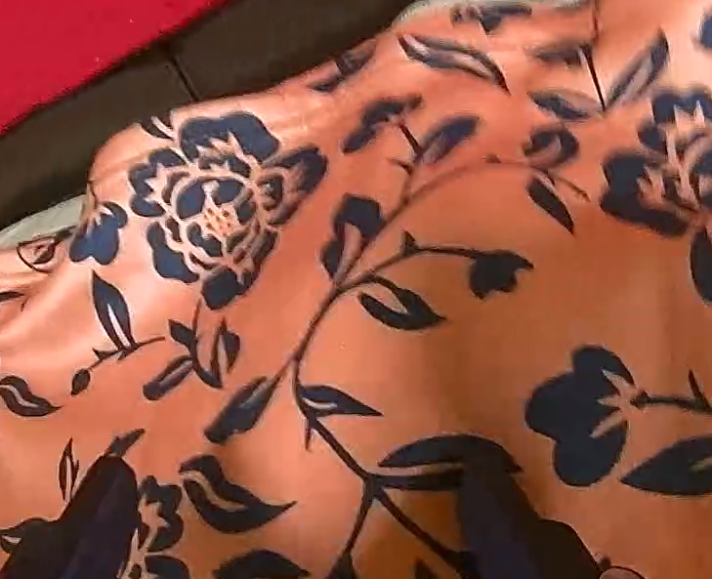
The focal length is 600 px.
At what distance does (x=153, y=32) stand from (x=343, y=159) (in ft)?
0.657

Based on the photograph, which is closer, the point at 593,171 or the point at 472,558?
the point at 472,558

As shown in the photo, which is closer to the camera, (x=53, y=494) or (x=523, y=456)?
(x=523, y=456)

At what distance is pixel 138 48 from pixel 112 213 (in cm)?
16.5

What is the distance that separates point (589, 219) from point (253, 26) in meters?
0.242

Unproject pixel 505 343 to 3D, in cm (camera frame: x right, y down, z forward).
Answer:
(3.0, 1.1, 11.9)

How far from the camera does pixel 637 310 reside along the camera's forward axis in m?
0.114

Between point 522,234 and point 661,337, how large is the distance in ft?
0.127

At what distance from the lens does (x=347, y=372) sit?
13.4 centimetres

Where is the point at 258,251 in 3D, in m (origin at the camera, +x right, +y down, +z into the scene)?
(-0.030, -0.012, 0.184)

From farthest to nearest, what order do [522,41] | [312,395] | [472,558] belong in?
[522,41] → [312,395] → [472,558]

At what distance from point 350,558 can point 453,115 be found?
0.391 feet

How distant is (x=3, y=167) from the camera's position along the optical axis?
375 mm

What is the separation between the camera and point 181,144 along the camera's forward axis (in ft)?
0.659

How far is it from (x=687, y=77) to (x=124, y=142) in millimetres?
188

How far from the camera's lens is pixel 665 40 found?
0.143 metres

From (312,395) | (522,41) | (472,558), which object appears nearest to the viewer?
(472,558)

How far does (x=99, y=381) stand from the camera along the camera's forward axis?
0.659 ft

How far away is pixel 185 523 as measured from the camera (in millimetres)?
141

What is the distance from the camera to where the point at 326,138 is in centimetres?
19.0

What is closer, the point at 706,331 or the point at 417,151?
the point at 706,331

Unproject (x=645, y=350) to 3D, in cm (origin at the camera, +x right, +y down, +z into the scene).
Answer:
(5.8, 1.2, 11.0)

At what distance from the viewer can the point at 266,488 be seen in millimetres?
132
